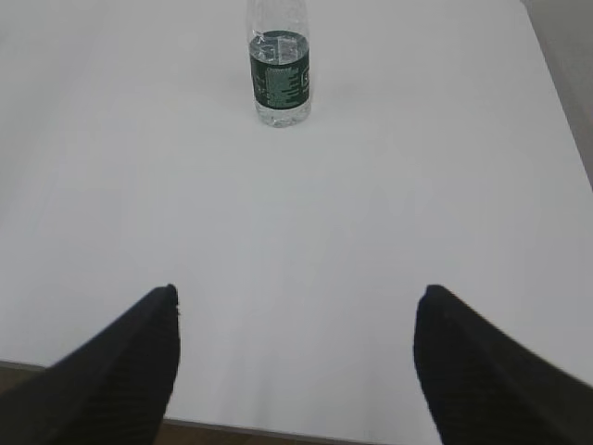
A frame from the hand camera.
Let me check the distance from the bottle @ (277, 71) to point (399, 223). [inches]
Roughly 7.1 inches.
Guess how far the bottle @ (277, 71) is from the lens. [inches]
Roughly 16.7 inches.
What's the camera's distance to point (162, 273) (inches)?
Roughly 15.1 inches.
Report the depth value at point (283, 319). [inches]
Roughly 14.2 inches.
